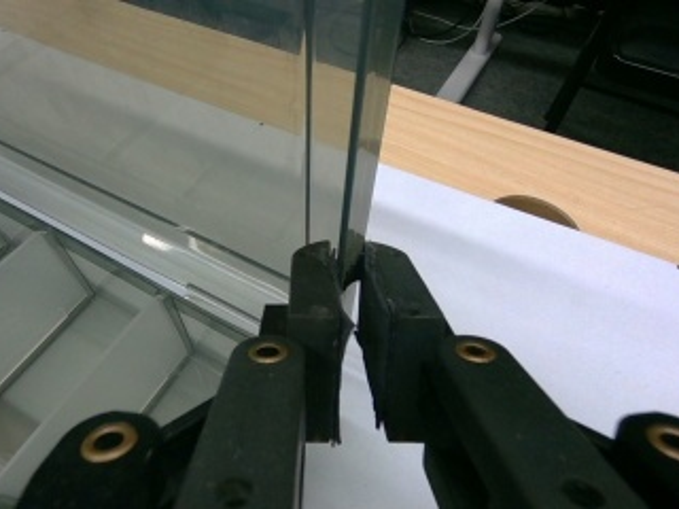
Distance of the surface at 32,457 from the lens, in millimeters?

about 104 mm

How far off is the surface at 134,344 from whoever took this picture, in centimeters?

about 12.7 cm

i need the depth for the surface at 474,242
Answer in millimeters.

about 203 mm

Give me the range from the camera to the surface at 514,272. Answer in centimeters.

about 19.6 cm

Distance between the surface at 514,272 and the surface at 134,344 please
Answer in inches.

about 5.8 in

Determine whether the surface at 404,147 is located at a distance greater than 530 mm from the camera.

no

